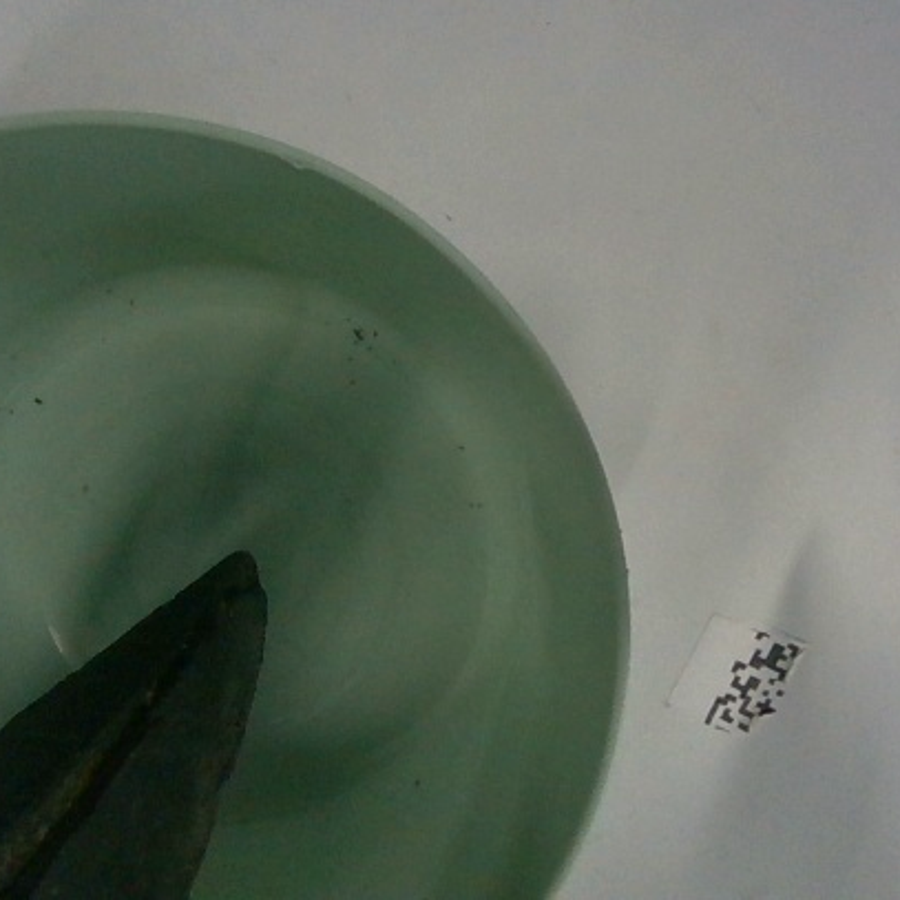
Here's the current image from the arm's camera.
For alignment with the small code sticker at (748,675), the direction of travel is right.
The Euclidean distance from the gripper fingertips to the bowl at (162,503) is 82 millimeters.
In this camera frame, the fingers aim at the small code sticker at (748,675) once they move down.
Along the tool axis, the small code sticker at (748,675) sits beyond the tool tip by 29 millimeters.
